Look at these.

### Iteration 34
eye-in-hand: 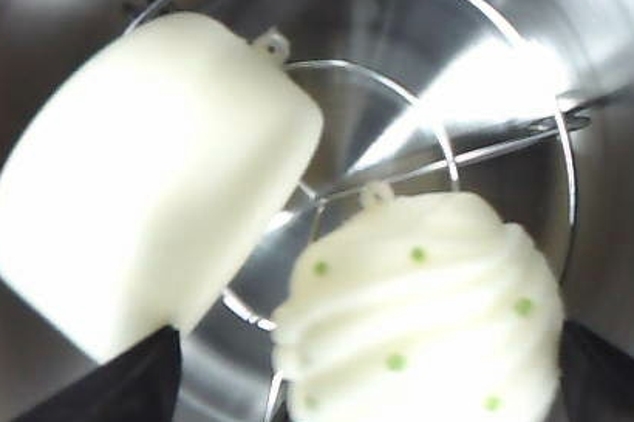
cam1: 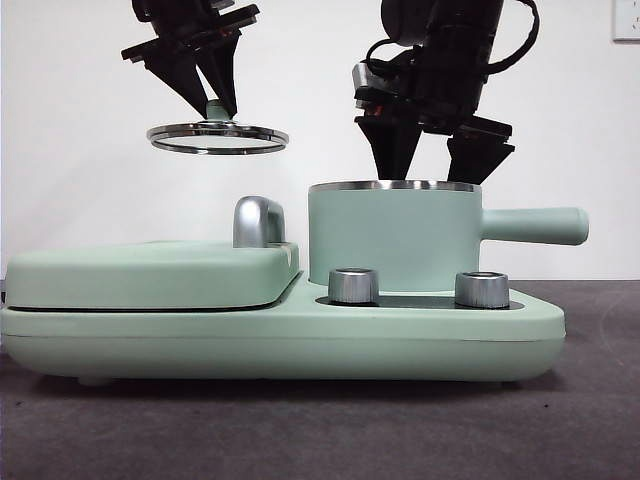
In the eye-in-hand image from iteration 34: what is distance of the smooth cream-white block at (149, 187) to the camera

roughly 11.5 cm


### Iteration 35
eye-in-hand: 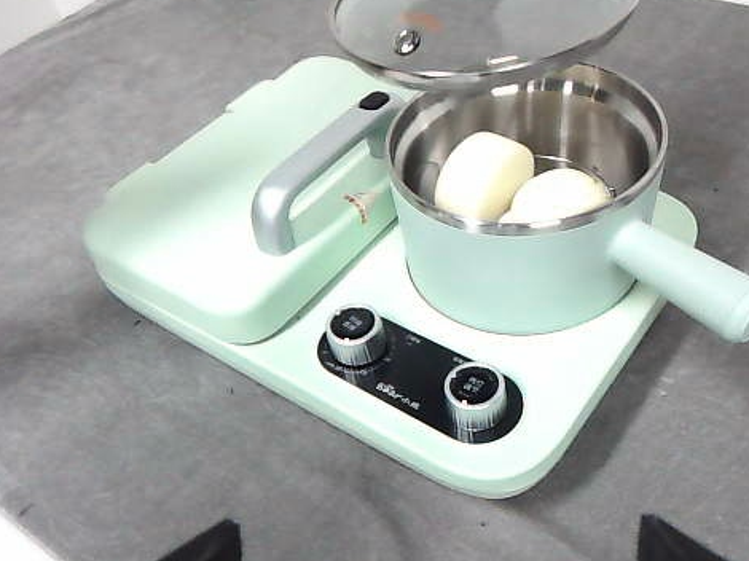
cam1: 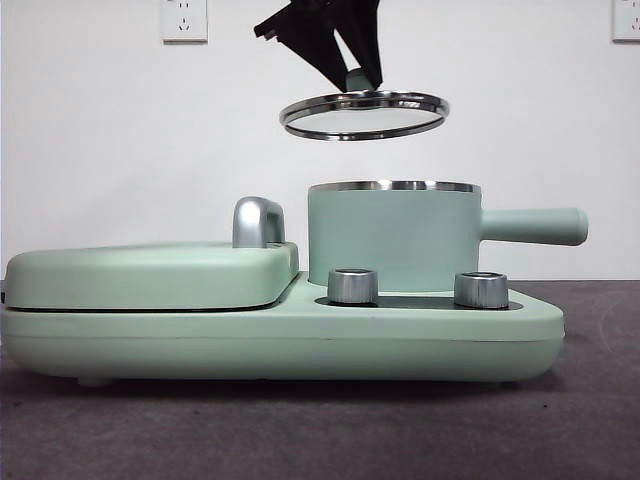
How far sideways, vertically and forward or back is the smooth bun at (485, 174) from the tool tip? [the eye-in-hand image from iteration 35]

2.7 cm to the right / 2.7 cm up / 32.2 cm forward

